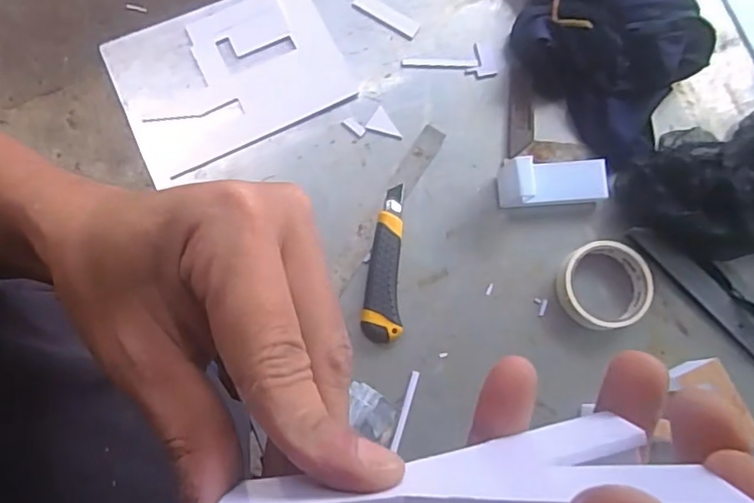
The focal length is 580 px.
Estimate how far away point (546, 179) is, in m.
0.593
